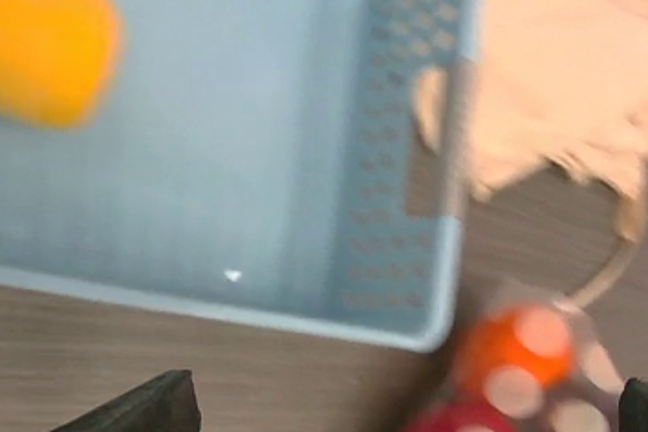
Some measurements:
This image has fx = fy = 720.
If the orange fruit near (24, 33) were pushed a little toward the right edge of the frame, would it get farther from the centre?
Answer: no
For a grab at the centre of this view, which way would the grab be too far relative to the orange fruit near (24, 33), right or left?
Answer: right
